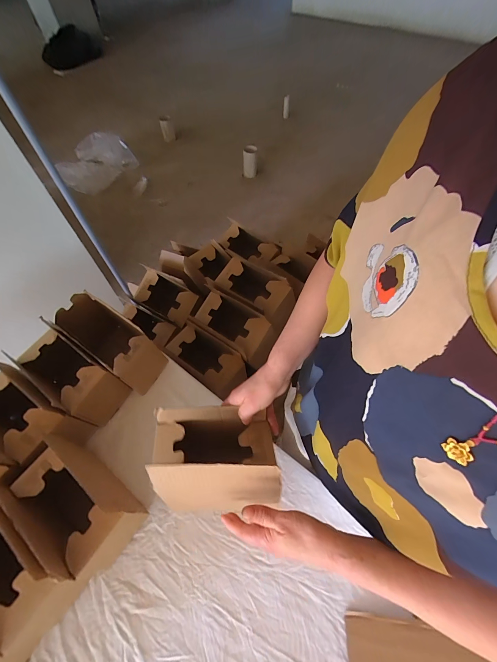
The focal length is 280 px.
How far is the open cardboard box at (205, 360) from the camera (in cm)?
83.4
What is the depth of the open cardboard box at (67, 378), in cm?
63.2
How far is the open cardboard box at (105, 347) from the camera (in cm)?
67.9
